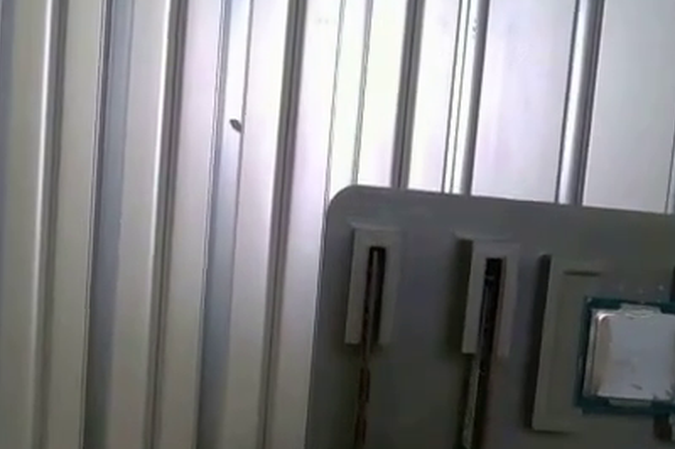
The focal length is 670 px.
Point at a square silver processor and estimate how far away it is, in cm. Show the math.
Location: (635, 362)
Endpoints: (630, 406), (642, 305)
Apparent size = √((642 - 630)² + (406 - 305)²) = 102 px
Real size ≈ 3.3 cm
Depth = focal length · real size / apparent size = 670 · 3.3 / 102 = 21.7 cm
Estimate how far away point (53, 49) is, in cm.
22.4
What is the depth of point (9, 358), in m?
0.23
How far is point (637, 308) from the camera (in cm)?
21.6
